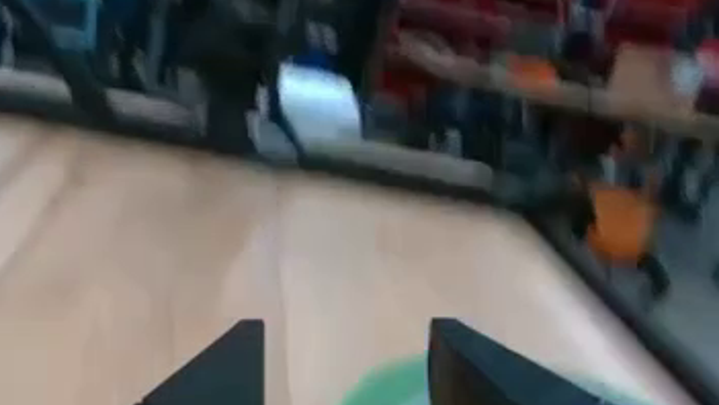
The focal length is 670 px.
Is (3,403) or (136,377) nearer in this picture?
(3,403)

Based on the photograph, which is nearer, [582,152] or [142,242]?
[142,242]

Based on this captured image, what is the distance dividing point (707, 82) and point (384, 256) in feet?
9.56

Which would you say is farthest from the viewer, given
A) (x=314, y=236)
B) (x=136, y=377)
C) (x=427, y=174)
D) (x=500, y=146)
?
(x=500, y=146)

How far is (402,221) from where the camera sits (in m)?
0.69

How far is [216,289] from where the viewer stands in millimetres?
450

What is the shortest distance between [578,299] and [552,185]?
0.20 metres

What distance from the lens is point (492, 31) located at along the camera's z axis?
344.7cm

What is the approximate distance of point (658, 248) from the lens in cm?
349.4

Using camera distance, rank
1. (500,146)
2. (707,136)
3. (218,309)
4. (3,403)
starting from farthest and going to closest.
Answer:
(707,136), (500,146), (218,309), (3,403)

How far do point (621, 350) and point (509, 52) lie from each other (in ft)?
9.49

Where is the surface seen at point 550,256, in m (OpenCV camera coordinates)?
(0.196, 0.058, 0.716)

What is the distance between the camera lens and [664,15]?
3.40 m

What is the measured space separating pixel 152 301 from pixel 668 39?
3.54 metres

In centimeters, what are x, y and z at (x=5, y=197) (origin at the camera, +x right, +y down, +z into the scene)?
(-27.6, -0.4, 48.2)

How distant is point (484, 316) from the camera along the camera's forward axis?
53.2 centimetres

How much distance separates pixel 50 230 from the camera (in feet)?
1.50

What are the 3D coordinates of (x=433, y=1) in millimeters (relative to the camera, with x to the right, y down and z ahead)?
(355, -1011, 3405)

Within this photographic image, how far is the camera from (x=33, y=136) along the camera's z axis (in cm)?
61.2

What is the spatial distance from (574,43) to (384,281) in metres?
3.22

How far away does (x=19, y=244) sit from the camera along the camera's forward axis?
1.398ft

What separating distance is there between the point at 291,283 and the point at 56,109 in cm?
35.3
